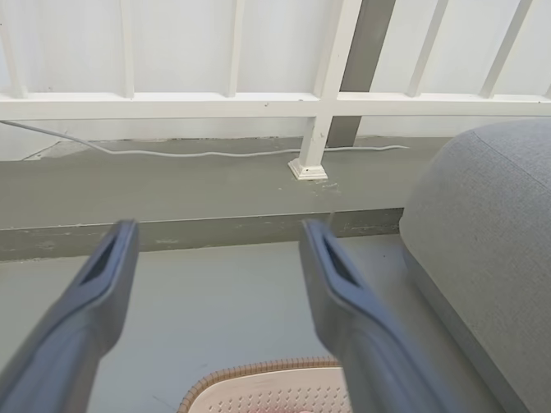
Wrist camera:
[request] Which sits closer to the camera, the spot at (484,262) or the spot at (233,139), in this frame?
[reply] the spot at (484,262)
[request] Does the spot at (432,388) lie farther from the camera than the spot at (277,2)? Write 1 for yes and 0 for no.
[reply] 0
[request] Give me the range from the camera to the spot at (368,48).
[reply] 1008 mm
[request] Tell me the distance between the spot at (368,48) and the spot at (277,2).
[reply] 245 mm
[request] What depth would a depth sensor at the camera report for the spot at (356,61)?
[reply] 1017 mm
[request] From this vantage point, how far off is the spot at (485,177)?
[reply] 592 mm
